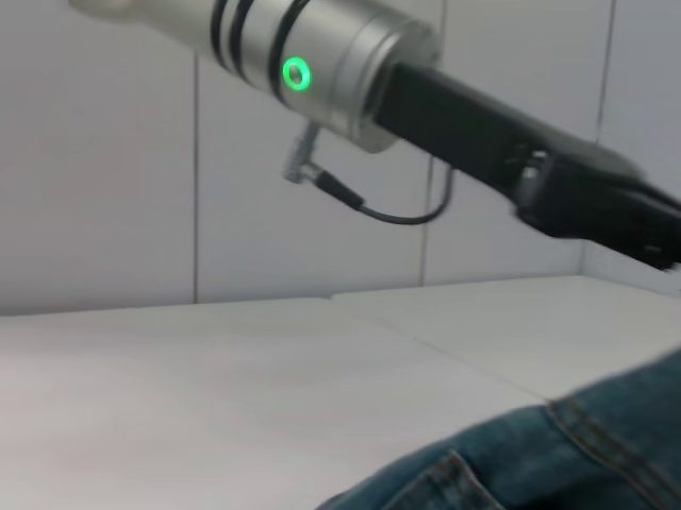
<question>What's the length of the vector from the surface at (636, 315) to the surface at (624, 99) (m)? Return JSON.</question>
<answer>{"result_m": 0.392}</answer>
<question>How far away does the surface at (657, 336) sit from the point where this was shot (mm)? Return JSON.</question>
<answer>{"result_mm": 853}</answer>
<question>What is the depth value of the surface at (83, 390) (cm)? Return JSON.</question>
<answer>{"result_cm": 55.8}</answer>
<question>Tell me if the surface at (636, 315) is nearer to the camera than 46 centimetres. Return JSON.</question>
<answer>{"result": false}</answer>
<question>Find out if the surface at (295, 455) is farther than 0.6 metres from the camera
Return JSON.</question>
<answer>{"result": false}</answer>
